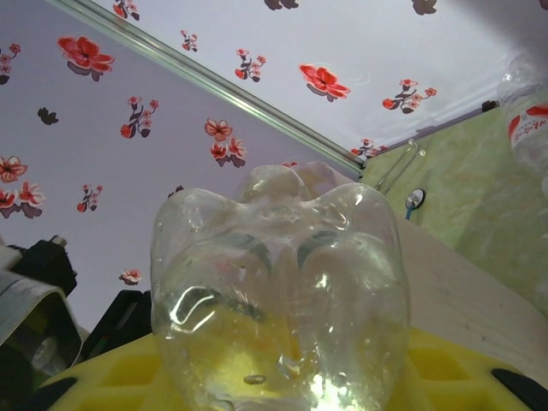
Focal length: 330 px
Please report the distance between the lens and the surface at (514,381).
5.8 cm
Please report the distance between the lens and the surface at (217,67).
80.7 cm
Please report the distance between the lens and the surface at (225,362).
6.6 cm
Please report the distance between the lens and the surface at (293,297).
6.7 cm
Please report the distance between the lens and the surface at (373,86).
66.2 cm
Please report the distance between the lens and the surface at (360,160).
94.9 cm
